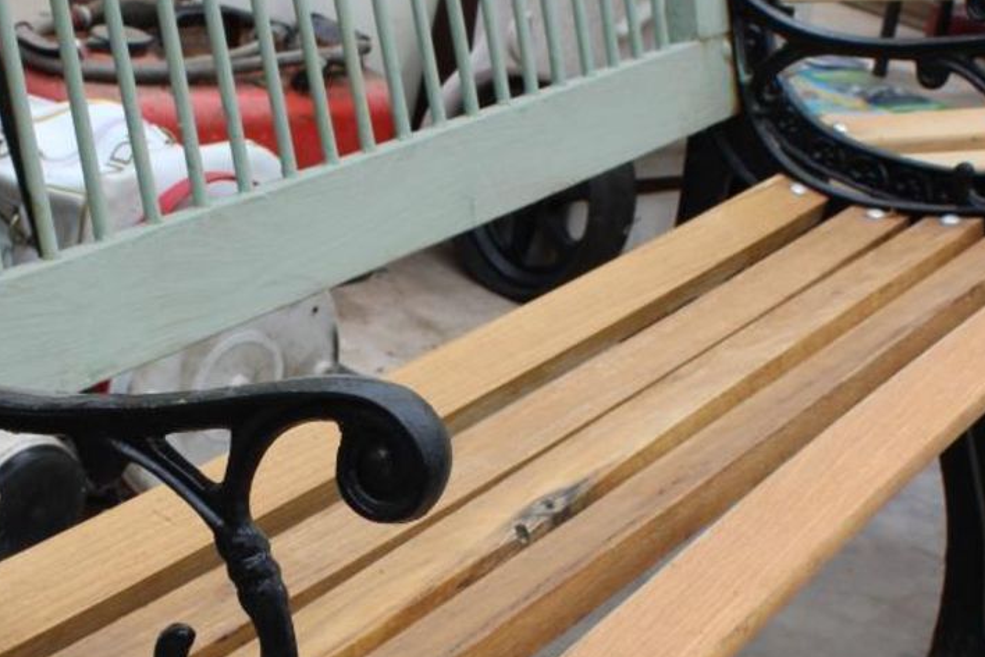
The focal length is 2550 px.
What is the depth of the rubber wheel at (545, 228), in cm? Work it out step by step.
Opposite edges: (455, 268), (638, 189)
Actual size ≈ 35.6 cm
Apparent size = √((638 − 455)² + (268 − 189)²) = 199 px
Distance from the camera = focal length × actual size ÷ apparent size = 2550 × 35.6 ÷ 199 = 456.2 cm
